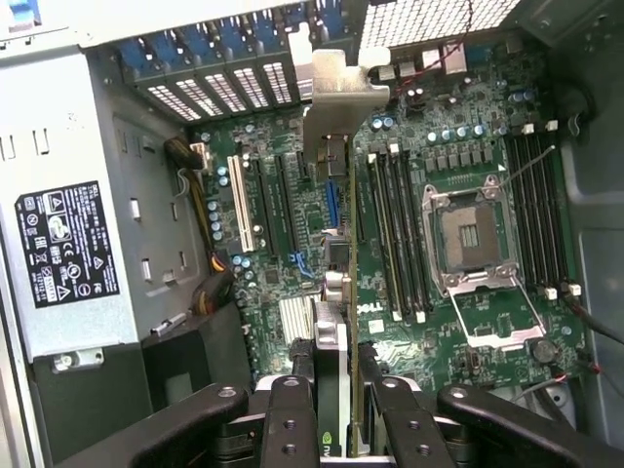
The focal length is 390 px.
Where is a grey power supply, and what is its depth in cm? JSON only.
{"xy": [68, 253], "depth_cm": 21.7}
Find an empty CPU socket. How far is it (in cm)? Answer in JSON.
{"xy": [475, 238], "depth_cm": 35.0}
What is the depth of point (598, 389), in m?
0.348
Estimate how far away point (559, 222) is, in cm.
34.5
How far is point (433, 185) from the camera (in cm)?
35.2
